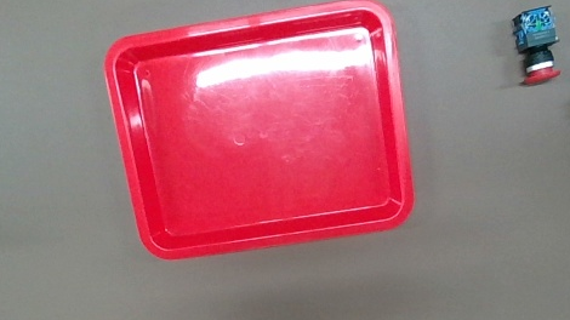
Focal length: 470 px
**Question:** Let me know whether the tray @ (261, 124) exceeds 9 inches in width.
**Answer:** Yes.

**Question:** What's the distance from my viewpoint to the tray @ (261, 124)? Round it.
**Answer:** About 57 centimetres from the camera.

